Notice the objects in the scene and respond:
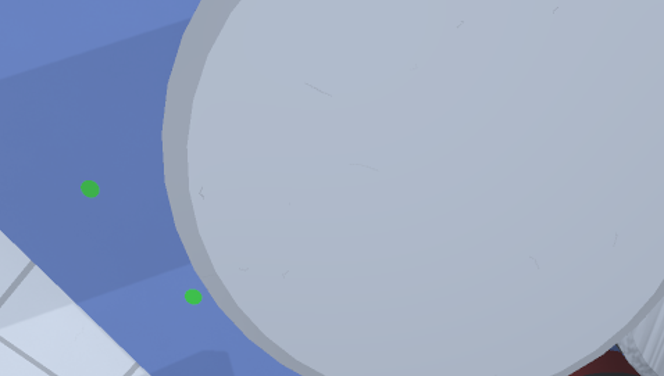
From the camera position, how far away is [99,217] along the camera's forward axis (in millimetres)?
205

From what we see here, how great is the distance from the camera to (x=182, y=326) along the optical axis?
214mm

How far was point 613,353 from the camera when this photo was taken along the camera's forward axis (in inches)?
8.03

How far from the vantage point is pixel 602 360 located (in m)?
0.199
